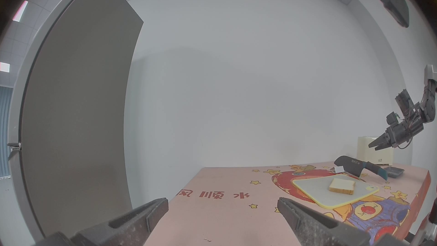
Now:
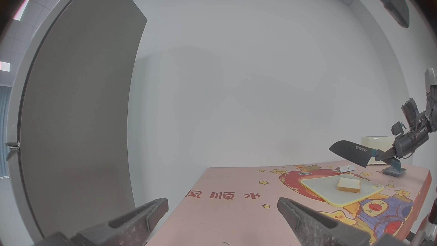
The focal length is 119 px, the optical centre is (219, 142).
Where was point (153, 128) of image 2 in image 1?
[150, 129]
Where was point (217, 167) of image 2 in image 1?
[212, 167]
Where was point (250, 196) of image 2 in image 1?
[239, 195]
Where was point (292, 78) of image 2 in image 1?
[287, 78]
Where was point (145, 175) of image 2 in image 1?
[142, 175]
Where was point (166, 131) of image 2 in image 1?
[162, 131]
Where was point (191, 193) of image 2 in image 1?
[182, 192]
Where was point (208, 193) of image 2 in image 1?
[198, 192]
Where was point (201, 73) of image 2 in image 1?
[196, 74]
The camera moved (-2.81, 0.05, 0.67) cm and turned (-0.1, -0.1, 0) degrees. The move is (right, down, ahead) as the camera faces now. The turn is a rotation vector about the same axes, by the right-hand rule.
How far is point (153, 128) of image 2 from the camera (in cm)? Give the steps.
Match in image 1: (150, 129)
Lens distortion: too large to triangulate
Depth by eye ≈ 66.1 cm
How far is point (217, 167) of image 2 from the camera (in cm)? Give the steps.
Match in image 1: (212, 167)
Lens distortion: small
Corrected for the turn = (212, 167) rotated by (0.1, 0.1, 0) degrees = (212, 167)
Shift in x = 212 - 217 = -5 px, too small to triangulate
Depth by eye ≈ 63.1 cm
